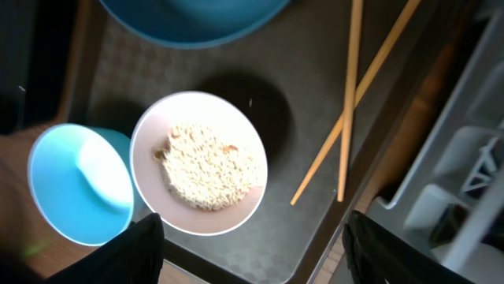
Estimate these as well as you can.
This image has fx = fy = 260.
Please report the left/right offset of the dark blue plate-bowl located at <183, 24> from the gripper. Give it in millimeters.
left by 60 millimeters

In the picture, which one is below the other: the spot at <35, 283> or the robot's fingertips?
the spot at <35, 283>

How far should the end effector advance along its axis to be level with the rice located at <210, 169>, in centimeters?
13.6 centimeters

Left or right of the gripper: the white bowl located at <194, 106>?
left

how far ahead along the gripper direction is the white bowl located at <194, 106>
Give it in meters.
0.142 meters

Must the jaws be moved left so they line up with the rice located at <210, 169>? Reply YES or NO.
YES

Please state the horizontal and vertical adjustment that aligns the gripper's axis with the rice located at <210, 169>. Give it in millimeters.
left by 37 millimeters, down by 53 millimeters

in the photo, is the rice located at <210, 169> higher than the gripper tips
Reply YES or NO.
YES

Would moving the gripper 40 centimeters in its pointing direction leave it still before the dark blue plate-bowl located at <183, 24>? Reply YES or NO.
NO

